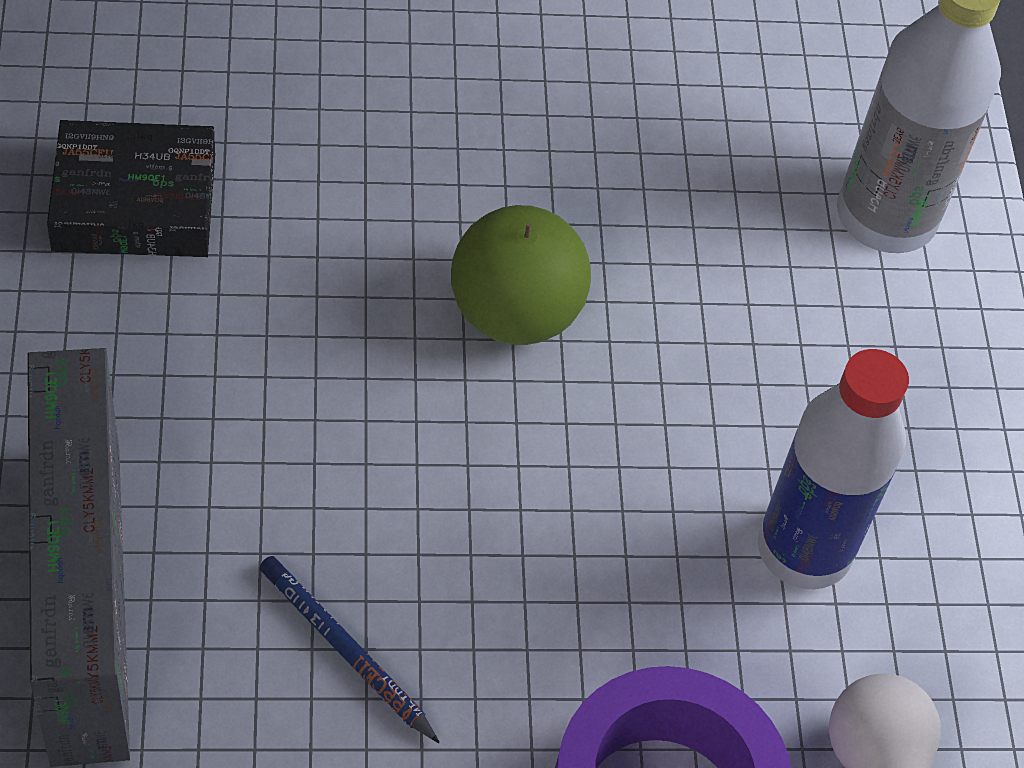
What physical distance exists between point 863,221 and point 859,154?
0.141 feet

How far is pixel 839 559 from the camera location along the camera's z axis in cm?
108.8

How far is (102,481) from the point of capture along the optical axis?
3.283 ft

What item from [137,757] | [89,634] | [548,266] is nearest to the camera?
[89,634]

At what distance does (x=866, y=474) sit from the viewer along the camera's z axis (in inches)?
40.00

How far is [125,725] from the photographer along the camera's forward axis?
1.00 metres

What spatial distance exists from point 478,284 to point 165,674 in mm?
261

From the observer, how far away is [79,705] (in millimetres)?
969

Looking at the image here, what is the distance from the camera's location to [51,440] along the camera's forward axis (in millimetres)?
1010

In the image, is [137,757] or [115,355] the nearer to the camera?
[137,757]

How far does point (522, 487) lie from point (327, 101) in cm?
28.3

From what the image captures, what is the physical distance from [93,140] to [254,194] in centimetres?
9.5

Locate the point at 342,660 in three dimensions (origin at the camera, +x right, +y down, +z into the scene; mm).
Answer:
(-85, 138, 1066)

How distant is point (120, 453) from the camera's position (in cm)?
112.0

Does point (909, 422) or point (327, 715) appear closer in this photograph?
point (327, 715)

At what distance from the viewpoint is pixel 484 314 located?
3.735ft

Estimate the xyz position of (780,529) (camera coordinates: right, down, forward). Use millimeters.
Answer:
(136, 74, 1084)

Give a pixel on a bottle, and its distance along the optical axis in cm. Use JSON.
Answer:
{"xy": [836, 473], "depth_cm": 101.7}
